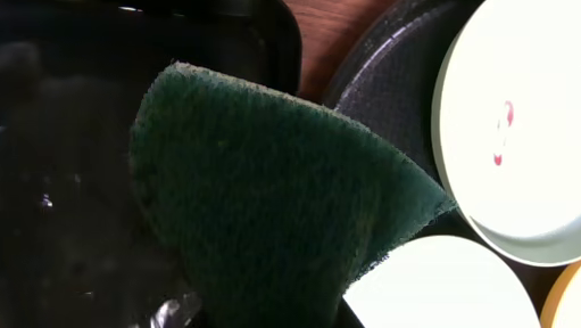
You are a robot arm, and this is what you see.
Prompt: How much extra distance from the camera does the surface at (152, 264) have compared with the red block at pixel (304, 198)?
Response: This image doesn't seem to have a red block in it.

Prompt: Where in the image can you see the dark green scouring sponge?
Response: (263, 214)

